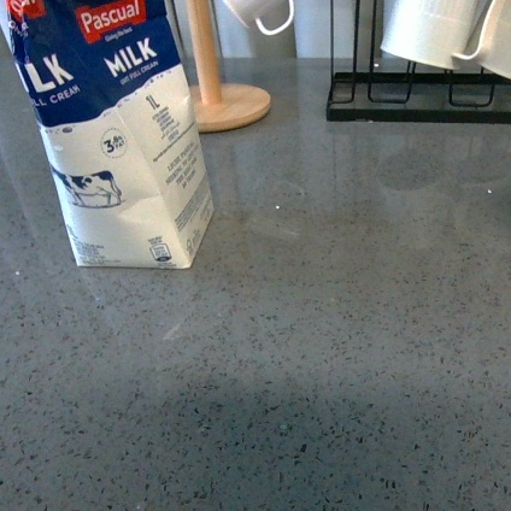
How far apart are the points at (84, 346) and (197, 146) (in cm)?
13.9
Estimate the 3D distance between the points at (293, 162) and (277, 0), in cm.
16.3
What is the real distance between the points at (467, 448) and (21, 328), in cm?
23.9
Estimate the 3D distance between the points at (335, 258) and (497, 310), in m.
0.103
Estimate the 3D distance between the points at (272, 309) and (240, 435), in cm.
7.9
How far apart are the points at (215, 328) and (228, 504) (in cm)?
9.5
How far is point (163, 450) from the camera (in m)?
0.200
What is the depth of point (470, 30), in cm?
45.0
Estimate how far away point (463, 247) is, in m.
0.318
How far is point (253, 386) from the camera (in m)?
0.227
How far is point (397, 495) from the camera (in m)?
0.184
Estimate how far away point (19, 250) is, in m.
0.320
